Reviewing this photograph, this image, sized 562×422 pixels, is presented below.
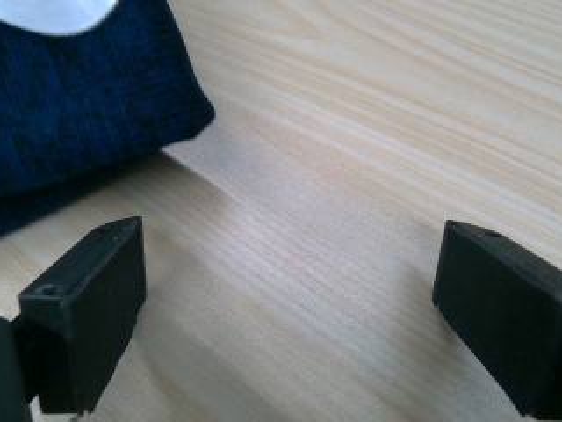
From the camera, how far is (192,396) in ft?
0.302

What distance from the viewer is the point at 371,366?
0.098 m

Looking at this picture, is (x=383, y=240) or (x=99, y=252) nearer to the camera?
(x=99, y=252)

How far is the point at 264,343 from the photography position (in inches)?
3.90

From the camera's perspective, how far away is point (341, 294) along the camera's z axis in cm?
10.7

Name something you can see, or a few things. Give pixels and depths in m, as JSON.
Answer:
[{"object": "beanie", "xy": [13, 113], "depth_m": 0.100}]

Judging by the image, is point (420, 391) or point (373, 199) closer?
point (420, 391)

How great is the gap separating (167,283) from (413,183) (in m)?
0.082

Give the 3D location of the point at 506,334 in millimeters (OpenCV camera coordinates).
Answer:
(42, 23, 75)

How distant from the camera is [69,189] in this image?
4.60 inches

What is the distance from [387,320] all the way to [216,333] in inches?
1.79

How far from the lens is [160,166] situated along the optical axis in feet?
0.403

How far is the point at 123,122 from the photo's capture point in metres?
0.109

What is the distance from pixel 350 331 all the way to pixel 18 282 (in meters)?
0.093

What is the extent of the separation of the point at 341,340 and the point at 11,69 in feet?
0.384

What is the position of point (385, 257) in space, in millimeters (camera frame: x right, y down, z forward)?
(30, 13, 113)

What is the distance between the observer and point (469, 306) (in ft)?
0.275

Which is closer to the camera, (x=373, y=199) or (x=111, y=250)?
(x=111, y=250)
